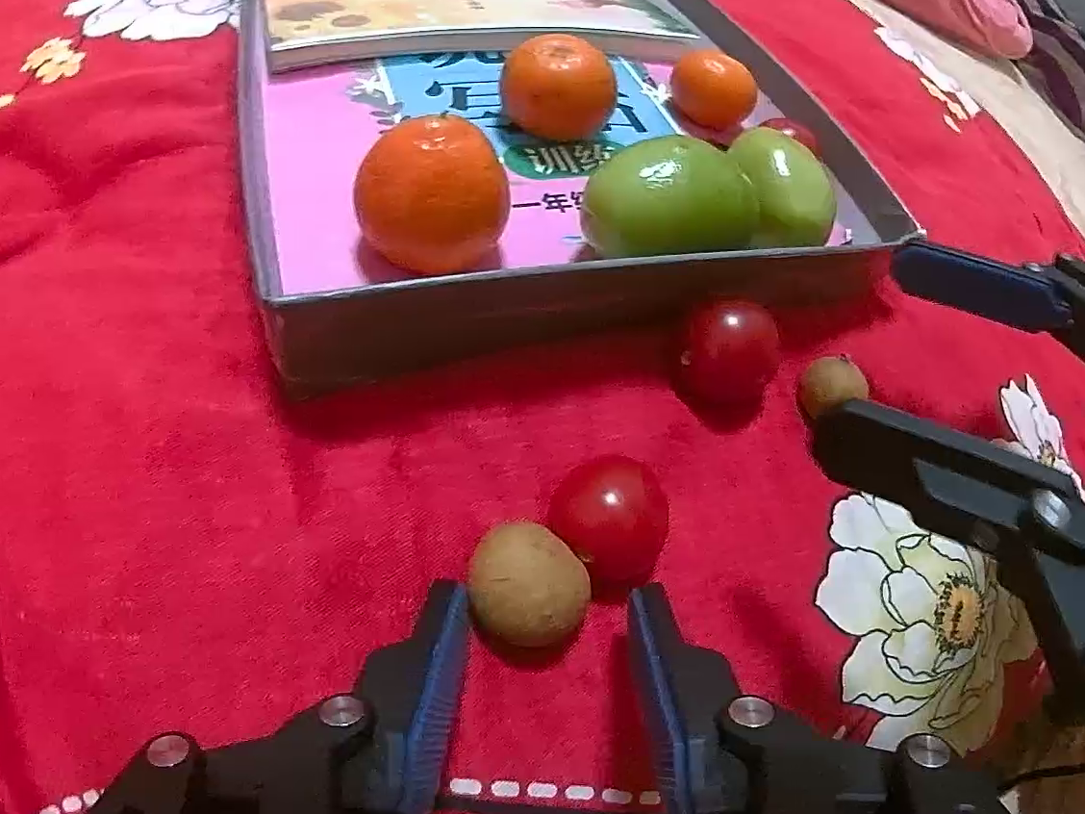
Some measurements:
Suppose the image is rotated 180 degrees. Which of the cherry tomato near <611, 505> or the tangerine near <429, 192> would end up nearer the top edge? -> the cherry tomato
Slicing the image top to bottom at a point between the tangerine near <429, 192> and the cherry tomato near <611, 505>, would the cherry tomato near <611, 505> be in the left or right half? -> right
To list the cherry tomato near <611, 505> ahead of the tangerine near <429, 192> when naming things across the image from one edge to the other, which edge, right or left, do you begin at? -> right
